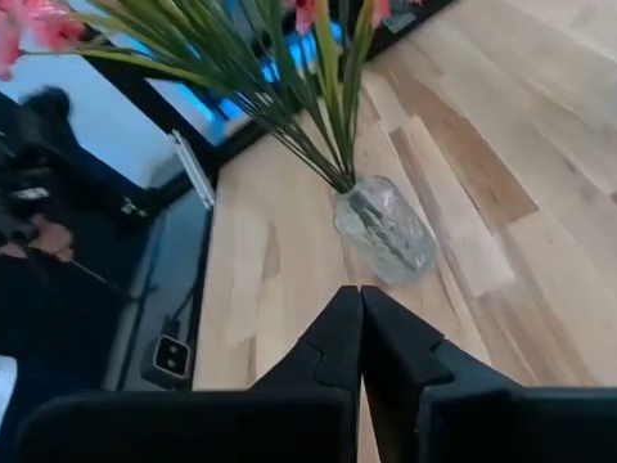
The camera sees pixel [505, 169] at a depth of 387 millimetres.
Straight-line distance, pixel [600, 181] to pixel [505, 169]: 83 millimetres.
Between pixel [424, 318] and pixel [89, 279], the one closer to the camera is pixel [424, 318].
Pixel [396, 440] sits 72 millimetres from the camera.
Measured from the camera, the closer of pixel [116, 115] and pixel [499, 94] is pixel [499, 94].
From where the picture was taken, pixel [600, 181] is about 320 millimetres away.
